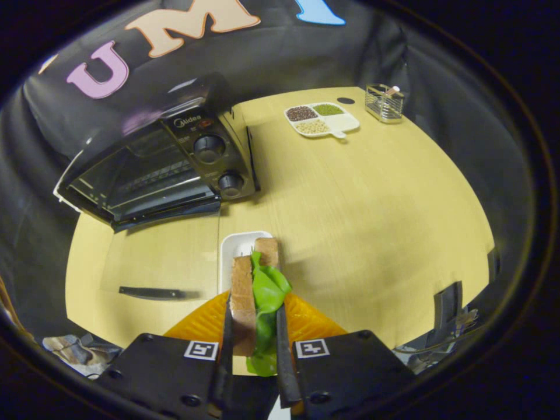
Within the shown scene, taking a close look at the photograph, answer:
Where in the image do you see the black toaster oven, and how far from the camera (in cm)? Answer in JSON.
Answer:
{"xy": [158, 169], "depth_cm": 33.7}

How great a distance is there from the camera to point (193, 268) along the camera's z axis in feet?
0.877

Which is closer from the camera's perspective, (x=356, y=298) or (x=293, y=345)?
(x=293, y=345)

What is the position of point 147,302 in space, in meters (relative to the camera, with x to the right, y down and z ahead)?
(-0.223, 0.184, 0.233)

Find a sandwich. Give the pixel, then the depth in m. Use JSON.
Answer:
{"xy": [251, 291], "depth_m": 0.109}

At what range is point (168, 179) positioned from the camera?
1.082ft

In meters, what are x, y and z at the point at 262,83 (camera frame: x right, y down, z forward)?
(-0.040, -0.492, 0.511)

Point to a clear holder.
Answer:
[384, 102]

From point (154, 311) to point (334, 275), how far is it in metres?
0.295

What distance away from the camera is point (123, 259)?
0.944 feet

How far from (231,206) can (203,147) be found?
0.154m

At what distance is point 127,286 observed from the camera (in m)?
0.253

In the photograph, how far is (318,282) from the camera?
23.6 centimetres

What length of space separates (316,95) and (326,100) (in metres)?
0.053

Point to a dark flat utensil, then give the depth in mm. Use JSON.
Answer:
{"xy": [152, 293], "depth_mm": 241}

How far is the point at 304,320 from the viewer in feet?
0.302

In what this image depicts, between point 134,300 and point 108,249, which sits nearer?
point 134,300

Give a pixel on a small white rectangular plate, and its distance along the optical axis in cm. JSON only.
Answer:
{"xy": [237, 248], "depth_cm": 25.7}

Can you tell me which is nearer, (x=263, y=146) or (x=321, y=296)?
(x=321, y=296)

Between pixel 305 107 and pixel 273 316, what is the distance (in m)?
0.519

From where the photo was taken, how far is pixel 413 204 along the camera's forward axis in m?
0.273

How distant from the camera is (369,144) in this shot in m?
0.356
